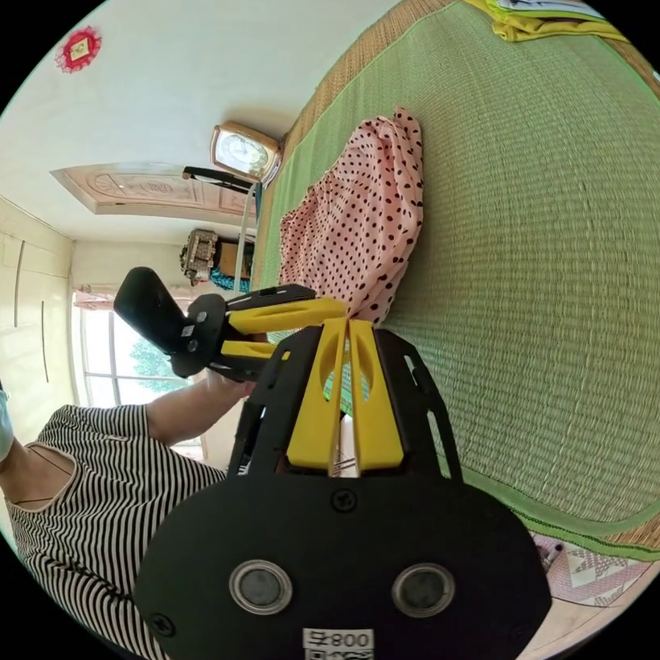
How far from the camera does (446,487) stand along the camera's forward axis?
45 millimetres

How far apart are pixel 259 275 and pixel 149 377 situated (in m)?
3.152

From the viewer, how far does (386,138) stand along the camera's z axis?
230 mm

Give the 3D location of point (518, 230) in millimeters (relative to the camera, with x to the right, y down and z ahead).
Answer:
(144, -77, 125)

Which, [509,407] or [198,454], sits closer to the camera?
[509,407]

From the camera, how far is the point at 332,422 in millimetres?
70

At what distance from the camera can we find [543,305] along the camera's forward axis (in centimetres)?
11.2

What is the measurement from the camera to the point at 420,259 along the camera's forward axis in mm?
217

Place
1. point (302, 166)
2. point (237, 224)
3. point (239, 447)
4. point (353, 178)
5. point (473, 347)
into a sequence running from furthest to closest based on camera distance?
point (237, 224) → point (302, 166) → point (353, 178) → point (473, 347) → point (239, 447)

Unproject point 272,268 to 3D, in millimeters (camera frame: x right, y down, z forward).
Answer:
(-217, -232, 818)

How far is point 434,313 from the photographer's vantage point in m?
0.200

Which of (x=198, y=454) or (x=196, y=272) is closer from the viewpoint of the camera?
(x=196, y=272)

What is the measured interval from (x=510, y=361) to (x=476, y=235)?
110mm

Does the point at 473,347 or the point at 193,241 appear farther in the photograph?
the point at 193,241

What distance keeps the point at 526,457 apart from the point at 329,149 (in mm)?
645

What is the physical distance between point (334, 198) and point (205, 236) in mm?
2333

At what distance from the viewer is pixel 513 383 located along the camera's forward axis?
128 millimetres

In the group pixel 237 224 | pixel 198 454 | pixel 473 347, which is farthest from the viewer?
pixel 198 454

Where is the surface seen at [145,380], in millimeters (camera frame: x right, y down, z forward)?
(-2844, 778, 2771)

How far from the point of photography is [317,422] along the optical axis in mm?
70

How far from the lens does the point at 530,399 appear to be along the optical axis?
0.377ft

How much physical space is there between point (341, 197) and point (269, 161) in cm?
90.0
